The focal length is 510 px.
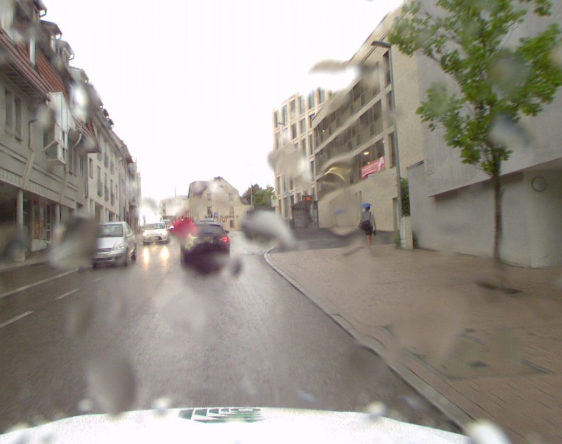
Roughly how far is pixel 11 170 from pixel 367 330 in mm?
17533

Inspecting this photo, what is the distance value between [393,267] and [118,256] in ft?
31.0

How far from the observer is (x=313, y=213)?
48023 millimetres

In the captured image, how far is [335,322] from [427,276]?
4.83 m

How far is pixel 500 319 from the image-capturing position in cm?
704

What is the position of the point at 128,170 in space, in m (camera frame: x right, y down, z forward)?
(-18.10, -5.86, 56.84)

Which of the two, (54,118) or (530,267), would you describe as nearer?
(530,267)

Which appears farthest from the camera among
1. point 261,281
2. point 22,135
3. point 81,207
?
point 81,207

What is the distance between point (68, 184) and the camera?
2690 cm

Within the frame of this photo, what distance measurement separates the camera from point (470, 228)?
637 inches

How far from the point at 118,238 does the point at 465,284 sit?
39.8 ft

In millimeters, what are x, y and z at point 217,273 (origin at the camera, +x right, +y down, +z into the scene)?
(-1870, 1411, 13932)

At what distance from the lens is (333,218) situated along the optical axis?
169 ft

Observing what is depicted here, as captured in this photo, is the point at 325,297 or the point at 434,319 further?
the point at 325,297

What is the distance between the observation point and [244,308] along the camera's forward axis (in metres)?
8.65

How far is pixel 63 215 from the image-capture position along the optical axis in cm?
3202

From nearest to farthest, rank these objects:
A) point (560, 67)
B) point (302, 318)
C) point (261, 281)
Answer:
point (302, 318)
point (560, 67)
point (261, 281)

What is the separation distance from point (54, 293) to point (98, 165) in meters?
27.8

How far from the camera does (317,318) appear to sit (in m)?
7.90

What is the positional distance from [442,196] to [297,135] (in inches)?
2496

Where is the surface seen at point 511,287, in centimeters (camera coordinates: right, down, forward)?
(393, 113, 962)

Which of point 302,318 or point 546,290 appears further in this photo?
point 546,290

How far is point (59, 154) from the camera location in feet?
75.4
